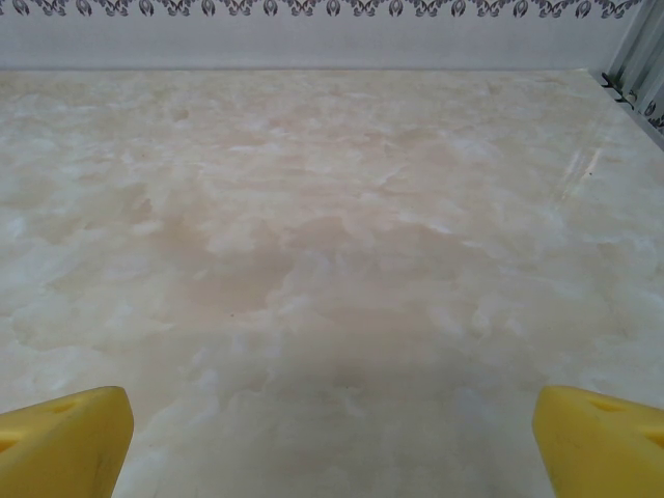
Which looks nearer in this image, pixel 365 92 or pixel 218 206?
pixel 218 206

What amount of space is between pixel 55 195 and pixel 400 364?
0.798 feet

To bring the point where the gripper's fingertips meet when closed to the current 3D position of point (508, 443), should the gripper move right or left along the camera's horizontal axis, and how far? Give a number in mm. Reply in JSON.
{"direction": "right", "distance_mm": 70}

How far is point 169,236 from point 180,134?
11.1cm

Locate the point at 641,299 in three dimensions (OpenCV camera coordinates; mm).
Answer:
(161, 24, 211)

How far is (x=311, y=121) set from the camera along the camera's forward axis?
32.5 centimetres

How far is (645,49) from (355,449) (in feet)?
1.53

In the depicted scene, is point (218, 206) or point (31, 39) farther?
point (31, 39)

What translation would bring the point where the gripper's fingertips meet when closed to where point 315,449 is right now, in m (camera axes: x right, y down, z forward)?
(-0.007, 0.043, 0.068)

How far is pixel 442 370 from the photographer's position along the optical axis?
184 millimetres

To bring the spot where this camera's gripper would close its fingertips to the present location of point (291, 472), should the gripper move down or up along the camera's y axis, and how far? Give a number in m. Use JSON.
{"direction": "down", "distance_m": 0.049}

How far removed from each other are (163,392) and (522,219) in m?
0.22

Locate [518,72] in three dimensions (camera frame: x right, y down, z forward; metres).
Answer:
(0.179, -0.174, 0.389)

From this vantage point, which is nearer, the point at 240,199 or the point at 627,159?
the point at 240,199

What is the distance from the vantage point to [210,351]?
0.19m

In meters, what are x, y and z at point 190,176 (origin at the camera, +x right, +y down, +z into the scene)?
(-0.097, -0.052, 0.278)

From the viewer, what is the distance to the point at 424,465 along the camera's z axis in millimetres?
157

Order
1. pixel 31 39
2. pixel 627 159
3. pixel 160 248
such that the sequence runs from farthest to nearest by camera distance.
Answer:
pixel 31 39
pixel 627 159
pixel 160 248

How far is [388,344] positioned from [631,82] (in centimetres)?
41.3

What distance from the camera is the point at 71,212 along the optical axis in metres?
0.25

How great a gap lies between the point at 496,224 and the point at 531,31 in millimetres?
274

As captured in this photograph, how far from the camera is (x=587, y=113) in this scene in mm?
338

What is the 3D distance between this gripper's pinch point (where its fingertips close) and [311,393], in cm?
8.7

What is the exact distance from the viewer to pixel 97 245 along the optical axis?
23.5 cm

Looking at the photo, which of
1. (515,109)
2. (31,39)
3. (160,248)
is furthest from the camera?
(31,39)

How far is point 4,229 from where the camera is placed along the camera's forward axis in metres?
0.24

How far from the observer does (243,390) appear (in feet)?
0.58
